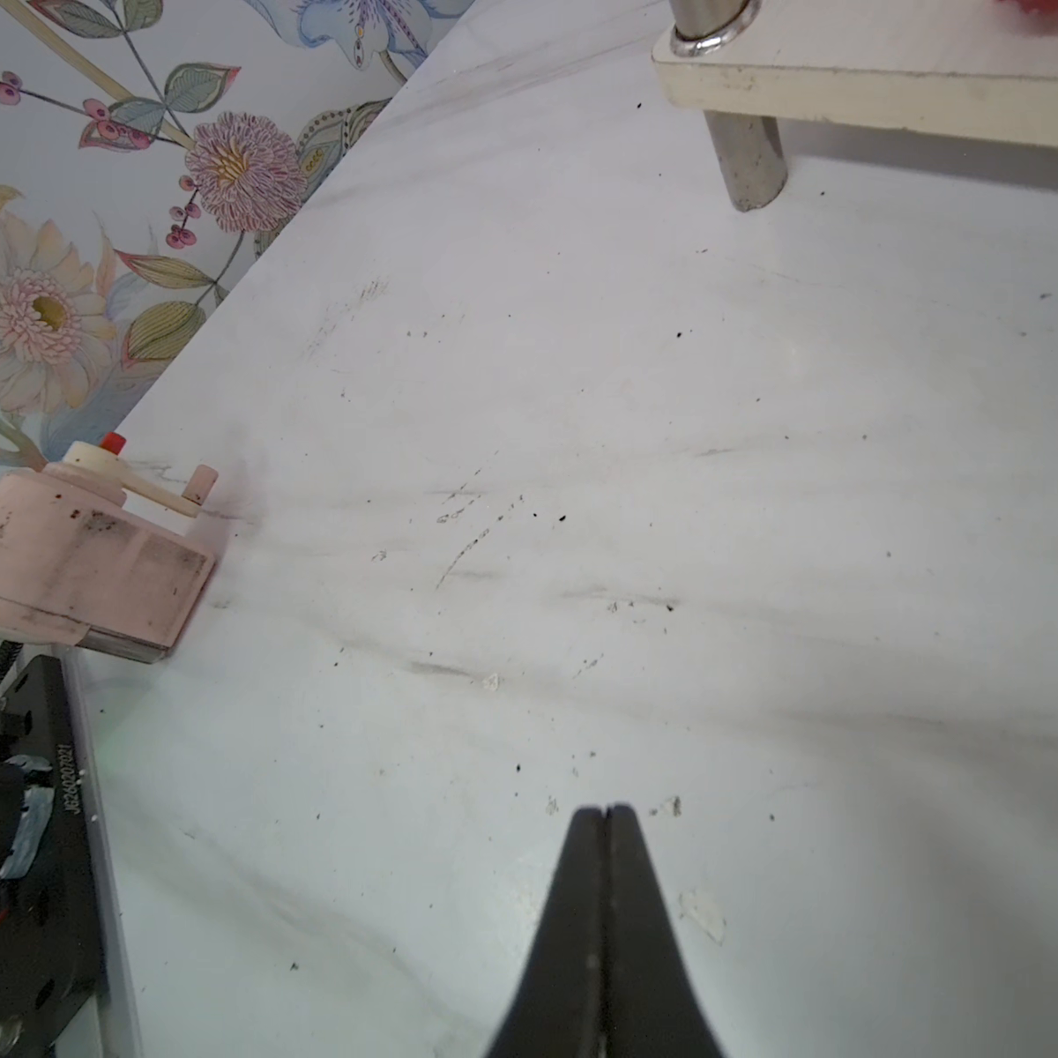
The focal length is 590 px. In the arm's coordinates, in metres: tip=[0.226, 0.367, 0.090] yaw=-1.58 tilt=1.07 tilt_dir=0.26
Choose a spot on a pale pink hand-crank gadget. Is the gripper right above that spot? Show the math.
Pale pink hand-crank gadget: at (76, 558)
Going straight down, the gripper lands at: (724, 853)
Error right in the picture ≈ -0.265 m
Error up in the picture ≈ 0.113 m
Picture right, in the arm's axes = (cos(yaw), sin(yaw)) = (cos(-1.58), sin(-1.58)) = (-0.009, -1.000)
Picture up, in the arm's axes = (-sin(yaw), cos(yaw)) = (1.000, -0.009)
Move = error right × picture right + error up × picture up = -0.265 × (-0.009, -1.000) + 0.113 × (1.000, -0.009) = (0.115, 0.264) m
Target = tip + move = (0.226, 0.367) + (0.115, 0.264) = (0.341, 0.631) m
Length of the move = √(0.115² + 0.264²) = 0.288 m
Lined up (within 0.02 m)? 0.288 ≥ 0.02, so no
